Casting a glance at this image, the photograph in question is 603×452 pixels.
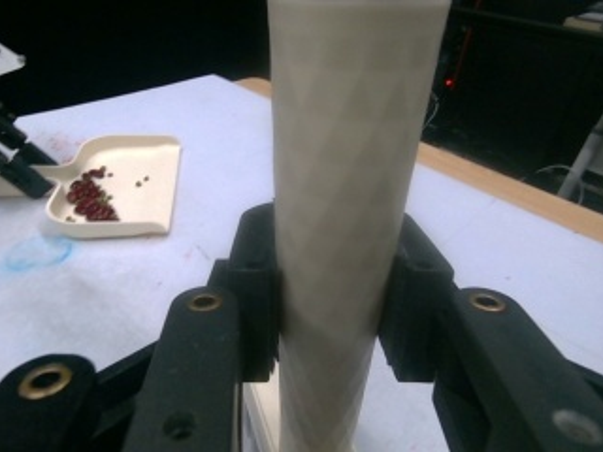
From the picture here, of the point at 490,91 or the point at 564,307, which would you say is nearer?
the point at 564,307

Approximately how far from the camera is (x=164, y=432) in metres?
0.046

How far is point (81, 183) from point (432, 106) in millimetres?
1774

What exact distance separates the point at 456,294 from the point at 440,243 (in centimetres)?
31.8

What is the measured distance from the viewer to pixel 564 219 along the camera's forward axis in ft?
1.495

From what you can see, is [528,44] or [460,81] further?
[460,81]

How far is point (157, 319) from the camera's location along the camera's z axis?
0.932ft

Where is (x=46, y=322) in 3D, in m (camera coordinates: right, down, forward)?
(-0.175, 0.066, 0.274)

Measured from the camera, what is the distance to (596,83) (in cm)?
141.4

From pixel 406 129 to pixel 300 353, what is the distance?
5.1cm

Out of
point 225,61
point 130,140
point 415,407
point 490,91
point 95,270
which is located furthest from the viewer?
point 490,91

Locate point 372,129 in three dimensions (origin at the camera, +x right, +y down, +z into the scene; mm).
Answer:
(10, -14, 61)

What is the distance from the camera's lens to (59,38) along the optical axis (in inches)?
38.49

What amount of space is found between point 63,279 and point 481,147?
1945 millimetres

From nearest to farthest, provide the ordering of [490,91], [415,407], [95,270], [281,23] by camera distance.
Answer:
[281,23], [415,407], [95,270], [490,91]

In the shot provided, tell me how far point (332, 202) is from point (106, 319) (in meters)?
0.265

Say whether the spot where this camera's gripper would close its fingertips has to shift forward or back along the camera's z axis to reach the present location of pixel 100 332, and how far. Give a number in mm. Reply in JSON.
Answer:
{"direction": "forward", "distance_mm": 159}

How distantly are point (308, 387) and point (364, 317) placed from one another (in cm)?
2.3

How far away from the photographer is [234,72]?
144.2 cm

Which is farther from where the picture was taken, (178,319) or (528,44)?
(528,44)

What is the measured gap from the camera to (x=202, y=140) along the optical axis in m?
0.511

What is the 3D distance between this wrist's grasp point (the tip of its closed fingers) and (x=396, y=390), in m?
0.181

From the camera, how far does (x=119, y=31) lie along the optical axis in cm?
107.9

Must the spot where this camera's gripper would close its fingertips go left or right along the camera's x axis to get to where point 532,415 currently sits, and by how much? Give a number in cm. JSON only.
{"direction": "right", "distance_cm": 2.1}

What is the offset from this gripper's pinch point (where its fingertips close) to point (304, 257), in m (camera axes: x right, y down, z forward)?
(-0.005, -0.001, -0.038)

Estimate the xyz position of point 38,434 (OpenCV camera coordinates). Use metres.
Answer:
(-0.031, 0.024, 0.047)

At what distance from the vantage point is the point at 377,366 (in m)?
0.268
